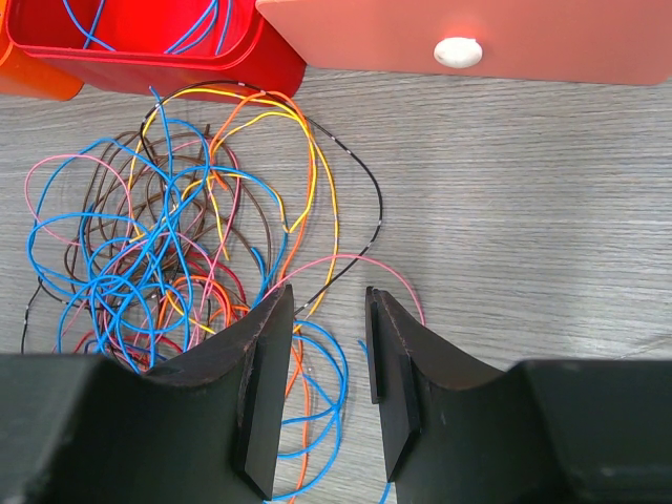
Input: How far into the scene is the spot at column 368, row 101, counting from the camera? Answer in cm. Digits only.
Output: 23.7
Input: Give me the range from the camera to the spot at column 318, row 200. Answer in cm. Digits only.
Output: 24.4
Input: what is distance of the spot at column 206, row 139 to the camera
Answer in cm. Digits only.
Output: 27.1
Input: What distance is the spot at column 143, row 366 from the camera at? Answer in cm. Digits only.
Output: 27.5
Input: i need the depth for the spot at column 176, row 301
Answer in cm. Digits only.
Output: 27.0
Input: Is the spot at column 37, row 106 less than 19cm away from where the picture was taken? (Y/N)
Output: N
Input: Say the depth of the spot at column 355, row 357. Answer in cm. Digits only.
Output: 23.2
